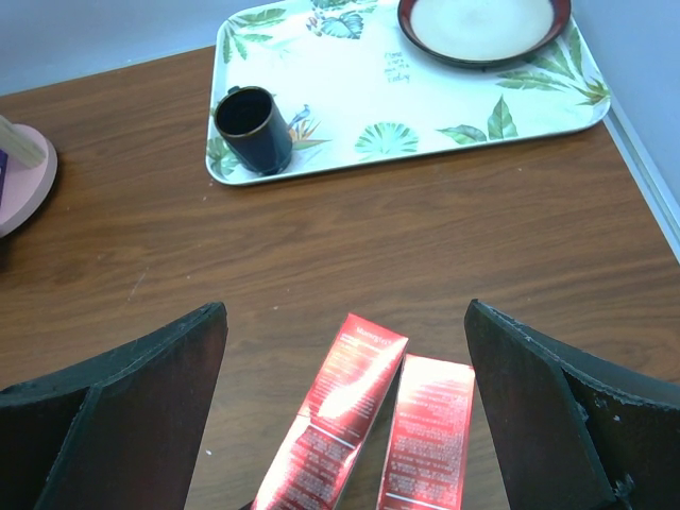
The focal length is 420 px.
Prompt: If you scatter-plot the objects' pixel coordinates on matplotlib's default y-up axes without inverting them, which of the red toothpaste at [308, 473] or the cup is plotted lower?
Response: the cup

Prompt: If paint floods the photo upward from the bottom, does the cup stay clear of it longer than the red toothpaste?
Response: yes

